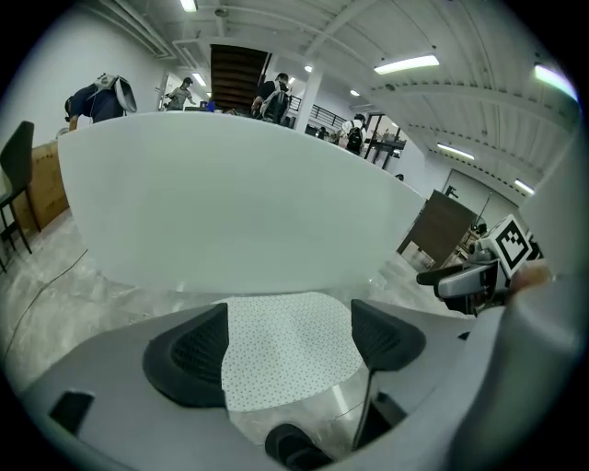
* **measured depth of the bath mat at 282,346:** 39.7 centimetres
* **point 233,335 distance to camera:** 38.5 centimetres
* **depth difference (point 347,243 farther than point 193,250):** 13.8 centimetres
* **point 249,304 depth:** 49.6 centimetres
